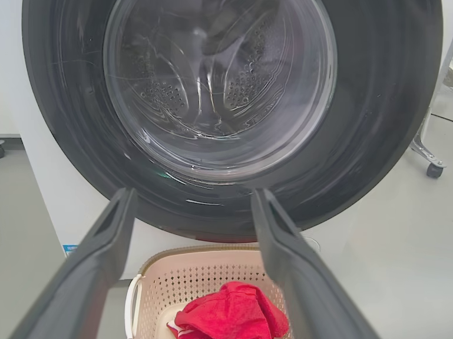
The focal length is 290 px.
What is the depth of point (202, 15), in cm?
37.9
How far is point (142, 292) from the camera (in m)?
0.460
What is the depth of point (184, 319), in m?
0.435
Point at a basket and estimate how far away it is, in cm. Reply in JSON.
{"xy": [185, 273], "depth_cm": 53.7}
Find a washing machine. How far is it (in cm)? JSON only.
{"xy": [219, 66], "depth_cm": 41.5}
